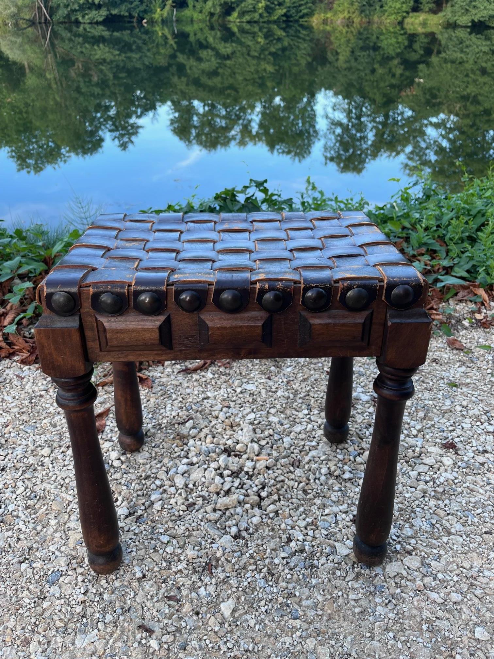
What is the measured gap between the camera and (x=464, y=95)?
994 cm

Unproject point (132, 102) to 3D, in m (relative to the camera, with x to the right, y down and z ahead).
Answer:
(-2.03, -4.04, 9.70)

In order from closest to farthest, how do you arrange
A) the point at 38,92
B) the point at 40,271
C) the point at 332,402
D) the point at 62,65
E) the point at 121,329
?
the point at 121,329 → the point at 332,402 → the point at 40,271 → the point at 38,92 → the point at 62,65

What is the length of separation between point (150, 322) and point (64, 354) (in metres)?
0.20

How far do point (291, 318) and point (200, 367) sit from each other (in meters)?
1.29

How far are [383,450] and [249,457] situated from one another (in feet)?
2.21

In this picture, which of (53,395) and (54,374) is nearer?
(54,374)

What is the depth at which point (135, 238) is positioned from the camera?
1.44 meters

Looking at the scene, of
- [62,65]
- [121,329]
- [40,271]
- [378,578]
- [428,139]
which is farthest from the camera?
[62,65]

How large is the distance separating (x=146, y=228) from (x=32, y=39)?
70.5ft

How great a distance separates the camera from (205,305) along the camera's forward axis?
1161 millimetres

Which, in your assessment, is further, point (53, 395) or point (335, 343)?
point (53, 395)

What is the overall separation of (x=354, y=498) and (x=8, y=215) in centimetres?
442

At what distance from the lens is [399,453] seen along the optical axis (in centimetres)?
183

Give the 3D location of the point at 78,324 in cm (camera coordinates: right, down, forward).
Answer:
(-36, -1, 116)

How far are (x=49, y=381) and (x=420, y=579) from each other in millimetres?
1635

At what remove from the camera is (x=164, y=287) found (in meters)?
1.14

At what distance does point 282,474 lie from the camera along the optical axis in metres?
1.83

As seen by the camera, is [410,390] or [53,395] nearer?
[410,390]

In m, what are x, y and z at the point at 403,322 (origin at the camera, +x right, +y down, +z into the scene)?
(0.34, -0.01, 1.17)

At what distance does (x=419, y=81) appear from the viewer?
453 inches

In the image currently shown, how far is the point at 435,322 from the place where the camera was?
2695 millimetres

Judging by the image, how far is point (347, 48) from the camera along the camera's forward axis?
17.9 meters
